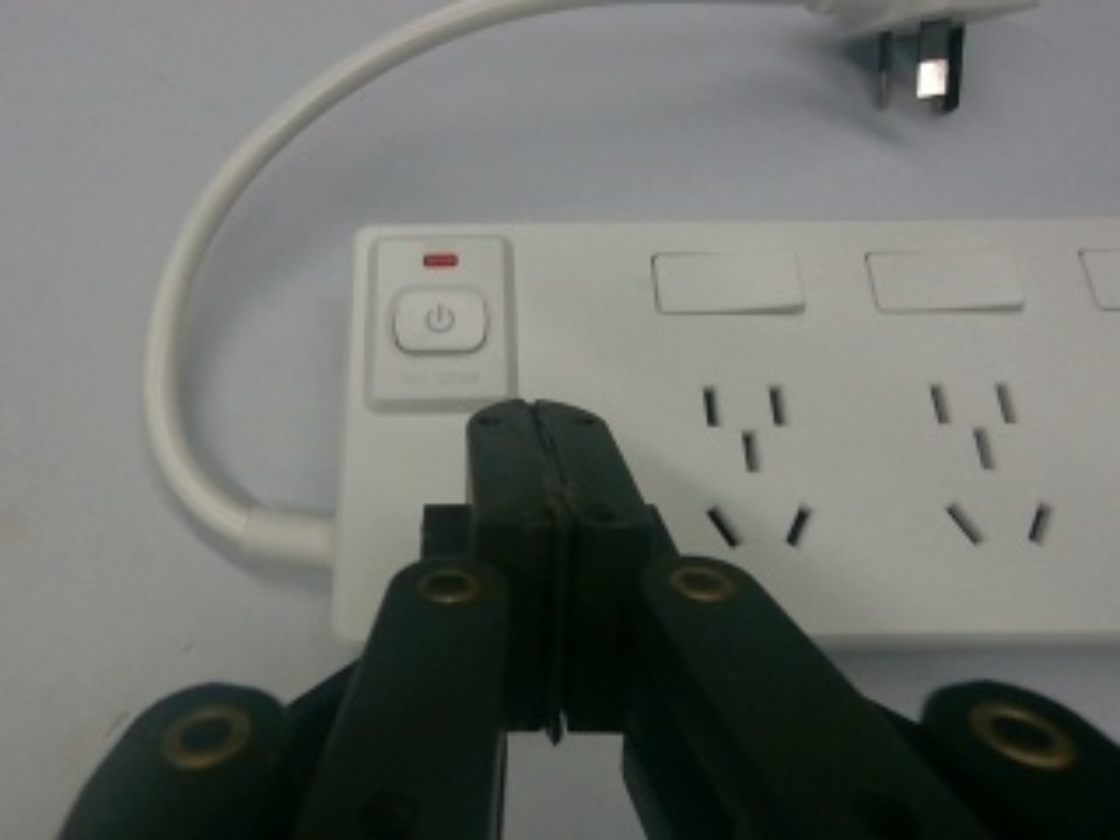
(1) If a pointer moved straight across the picture from right to left, would it pass the power button at 435,313 before the plug?
Solution: no
(2) If this photo were mirrored horizontally, which would appear on the left, the power button at 435,313 or the white power strip?
Solution: the white power strip
(3) On which side should I place a label so it stays clear of the white power strip, right or left?
Solution: left
